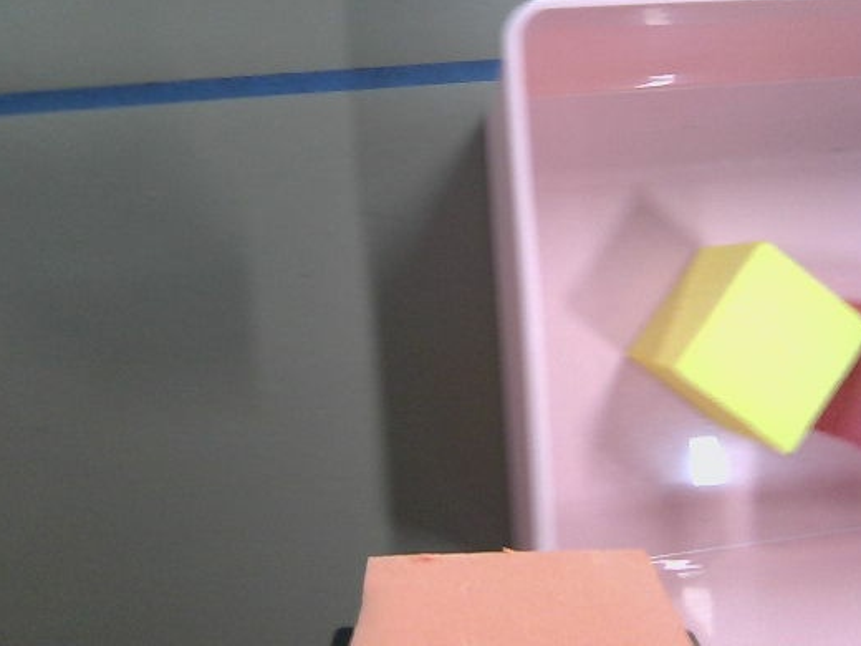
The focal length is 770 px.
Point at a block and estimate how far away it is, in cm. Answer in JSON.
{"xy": [752, 340], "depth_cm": 30.9}
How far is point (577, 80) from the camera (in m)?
0.345
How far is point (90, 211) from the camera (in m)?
0.338
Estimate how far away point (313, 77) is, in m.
0.352
